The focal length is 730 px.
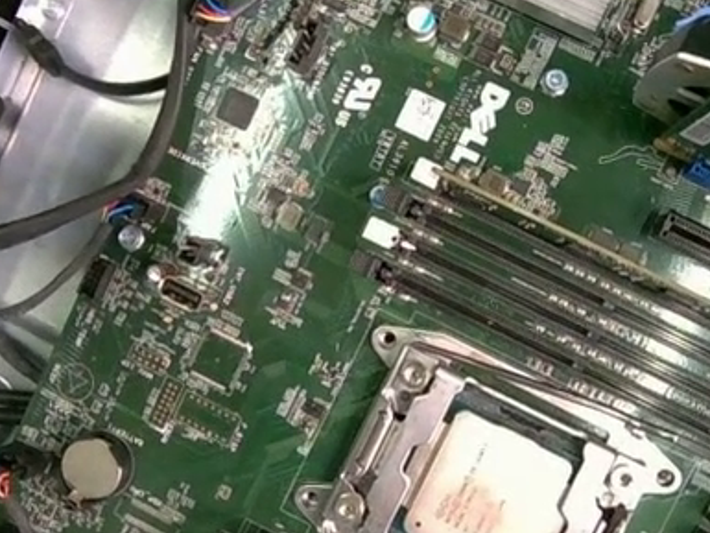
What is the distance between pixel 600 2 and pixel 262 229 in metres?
0.12

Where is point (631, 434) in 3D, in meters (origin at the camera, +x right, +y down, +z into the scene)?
(0.083, 0.050, 0.212)

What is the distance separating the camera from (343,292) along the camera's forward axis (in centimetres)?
22.8

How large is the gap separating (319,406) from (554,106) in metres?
0.12

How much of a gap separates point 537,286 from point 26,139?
0.594 ft

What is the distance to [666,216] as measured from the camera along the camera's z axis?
0.670ft

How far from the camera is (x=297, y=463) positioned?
0.23m

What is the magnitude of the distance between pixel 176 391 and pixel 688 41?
178 millimetres

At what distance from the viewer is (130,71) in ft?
0.83

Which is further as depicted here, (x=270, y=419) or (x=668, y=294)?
(x=270, y=419)

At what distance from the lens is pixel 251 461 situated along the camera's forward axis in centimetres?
23.3

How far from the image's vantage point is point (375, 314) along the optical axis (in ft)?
0.74

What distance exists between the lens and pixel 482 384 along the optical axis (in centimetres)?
21.5

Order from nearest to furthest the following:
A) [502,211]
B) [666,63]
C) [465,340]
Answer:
[666,63]
[502,211]
[465,340]

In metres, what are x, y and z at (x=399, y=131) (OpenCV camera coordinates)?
(0.014, -0.041, 0.225)

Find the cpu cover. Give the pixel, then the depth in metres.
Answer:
[380,449], 0.220 metres

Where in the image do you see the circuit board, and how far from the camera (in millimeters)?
(264,213), 232 millimeters

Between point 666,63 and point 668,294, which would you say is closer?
point 666,63

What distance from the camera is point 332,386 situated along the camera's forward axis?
229 mm
